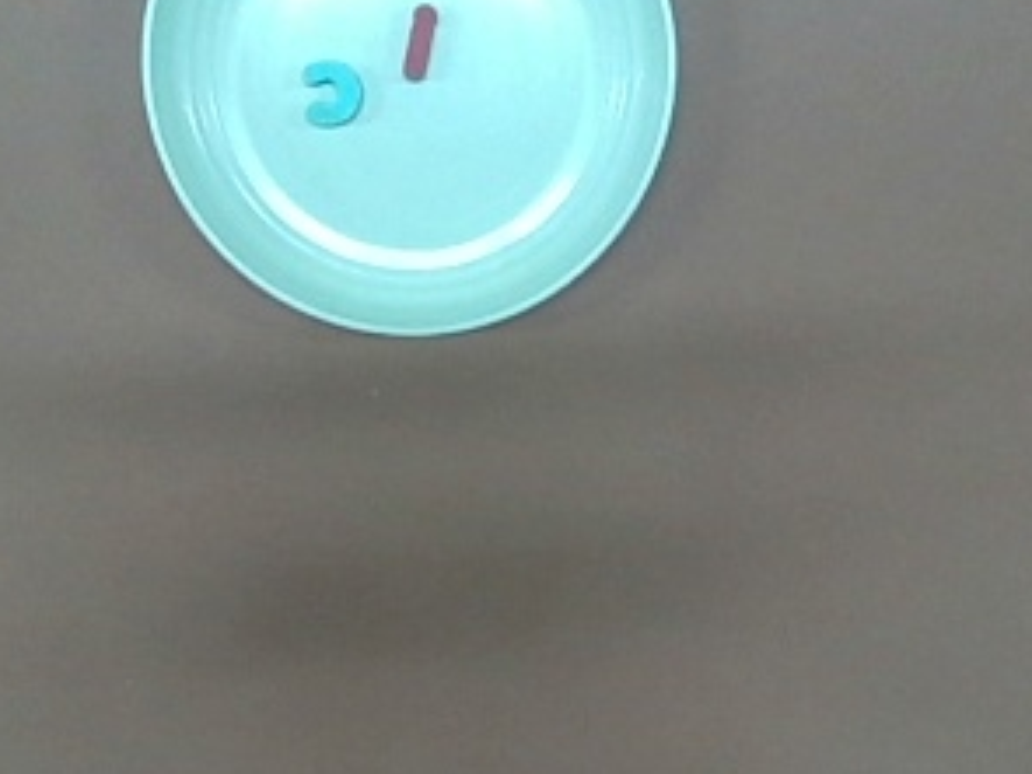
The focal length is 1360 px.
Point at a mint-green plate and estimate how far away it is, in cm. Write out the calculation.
Pixel: (432, 215)
Opposite edges: (145, 61), (673, 61)
Size in pixels = 673 - 145 = 528 px
Real size ≈ 19.5 cm
Depth = focal length · real size / size in pixels = 1360 · 19.5 / 528 = 50.2 cm
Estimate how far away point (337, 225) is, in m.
0.532
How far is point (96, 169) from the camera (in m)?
0.531
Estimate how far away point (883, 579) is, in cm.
57.9
